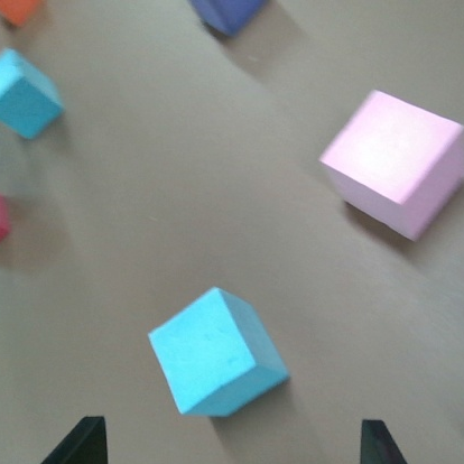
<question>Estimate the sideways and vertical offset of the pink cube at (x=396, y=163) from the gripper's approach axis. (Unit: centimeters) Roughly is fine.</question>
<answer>right by 9, up by 11</answer>
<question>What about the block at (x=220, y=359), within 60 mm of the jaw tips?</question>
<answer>Nope</answer>
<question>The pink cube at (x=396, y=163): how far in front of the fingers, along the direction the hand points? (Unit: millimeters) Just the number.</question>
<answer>111</answer>
